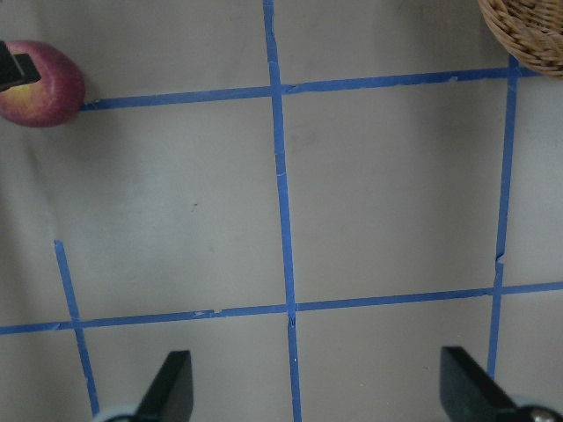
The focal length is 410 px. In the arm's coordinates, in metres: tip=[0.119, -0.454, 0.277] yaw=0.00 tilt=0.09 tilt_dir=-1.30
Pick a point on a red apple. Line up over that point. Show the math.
Red apple: at (46, 103)
Going straight down, the gripper lands at: (289, 216)
Offset right in the picture ≈ -0.206 m
Offset up in the picture ≈ 0.117 m
Picture right, in the arm's axes = (cos(yaw), sin(yaw)) = (cos(0.00), sin(0.00)) = (1.000, 0.000)
Picture up, in the arm's axes = (-sin(yaw), cos(yaw)) = (0.000, 1.000)
Move = offset right × picture right + offset up × picture up = -0.206 × (1.000, 0.000) + 0.117 × (0.000, 1.000) = (-0.206, 0.117) m
New position = tip + move = (0.119, -0.454) + (-0.206, 0.117) = (-0.087, -0.337) m
Length of the move = √((-0.206)² + 0.117²) = 0.237 m
Lined up already (within 0.02 m)? 0.237 ≥ 0.02, so no
